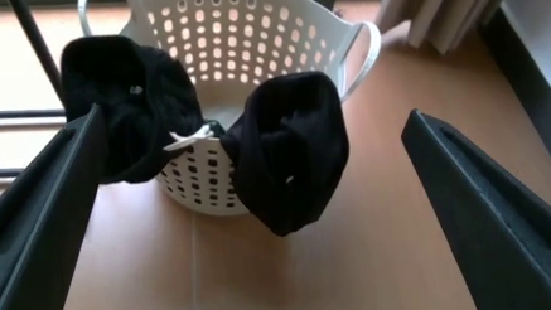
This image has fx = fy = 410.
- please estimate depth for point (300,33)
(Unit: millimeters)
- 781 millimeters
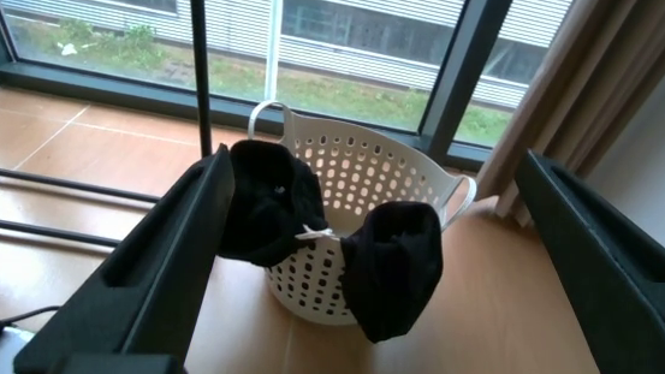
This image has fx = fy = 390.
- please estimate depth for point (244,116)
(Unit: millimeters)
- 1305 millimeters
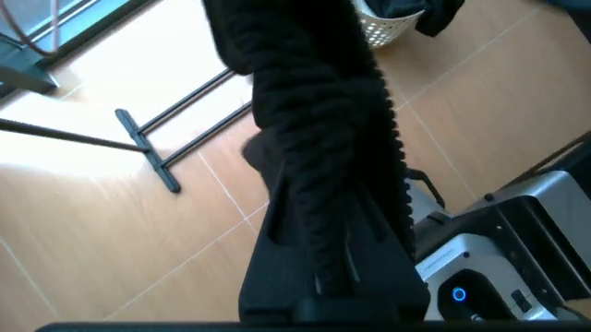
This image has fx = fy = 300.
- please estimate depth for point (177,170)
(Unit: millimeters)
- 1196 millimeters
